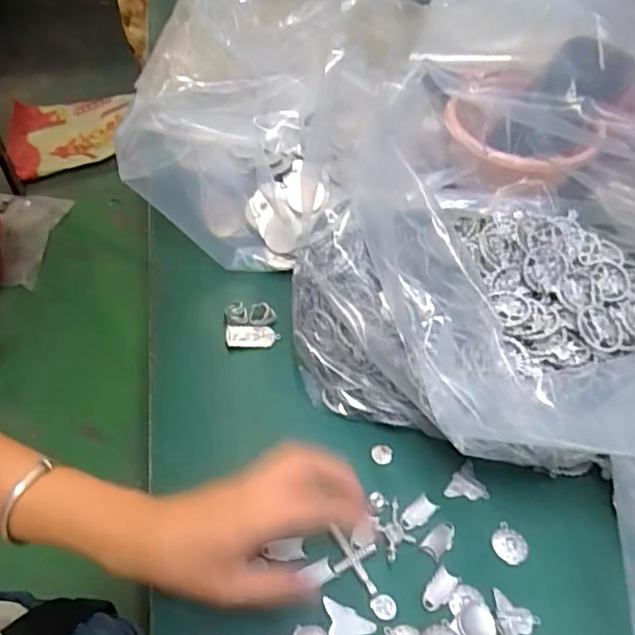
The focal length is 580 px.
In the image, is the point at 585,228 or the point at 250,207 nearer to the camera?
the point at 585,228

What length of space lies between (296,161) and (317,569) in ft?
1.258

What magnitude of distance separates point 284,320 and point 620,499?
28.7 centimetres

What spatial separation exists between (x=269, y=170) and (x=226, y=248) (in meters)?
0.088

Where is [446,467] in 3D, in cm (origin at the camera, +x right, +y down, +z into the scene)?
(9.5, 11.4, 44.7)

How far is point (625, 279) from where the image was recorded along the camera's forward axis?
456 millimetres

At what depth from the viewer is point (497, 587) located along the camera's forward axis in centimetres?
39.5

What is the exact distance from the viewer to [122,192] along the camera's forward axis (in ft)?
5.547

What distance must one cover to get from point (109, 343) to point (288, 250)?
852mm

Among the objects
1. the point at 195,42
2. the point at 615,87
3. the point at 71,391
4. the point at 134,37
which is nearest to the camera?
the point at 615,87

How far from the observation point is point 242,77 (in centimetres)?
59.3

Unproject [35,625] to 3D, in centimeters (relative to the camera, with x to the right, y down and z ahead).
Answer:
(-21.8, 23.8, 41.5)

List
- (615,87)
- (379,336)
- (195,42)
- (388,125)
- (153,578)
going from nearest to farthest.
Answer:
(153,578) → (379,336) → (388,125) → (615,87) → (195,42)

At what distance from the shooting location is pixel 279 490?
0.335 meters

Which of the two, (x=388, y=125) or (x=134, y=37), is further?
(x=134, y=37)

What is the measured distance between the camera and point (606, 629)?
1.255 ft

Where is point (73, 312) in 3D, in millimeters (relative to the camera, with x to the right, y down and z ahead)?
(-601, -10, 1350)

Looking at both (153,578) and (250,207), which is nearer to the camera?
(153,578)

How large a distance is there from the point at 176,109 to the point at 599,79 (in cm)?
40.5

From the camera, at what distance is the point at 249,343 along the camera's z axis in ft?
1.673

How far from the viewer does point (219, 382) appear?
0.495 meters

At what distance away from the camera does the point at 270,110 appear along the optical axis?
0.596m

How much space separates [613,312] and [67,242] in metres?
1.485
